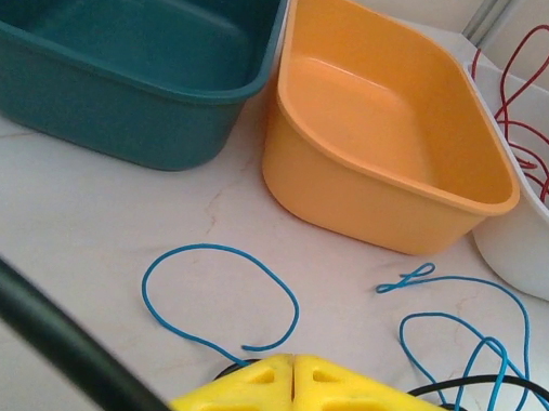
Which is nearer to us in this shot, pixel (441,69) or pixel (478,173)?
pixel (478,173)

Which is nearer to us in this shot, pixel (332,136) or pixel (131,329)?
pixel (131,329)

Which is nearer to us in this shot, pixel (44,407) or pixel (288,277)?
pixel (44,407)

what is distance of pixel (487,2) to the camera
69 cm

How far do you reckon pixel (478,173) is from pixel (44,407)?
28 cm

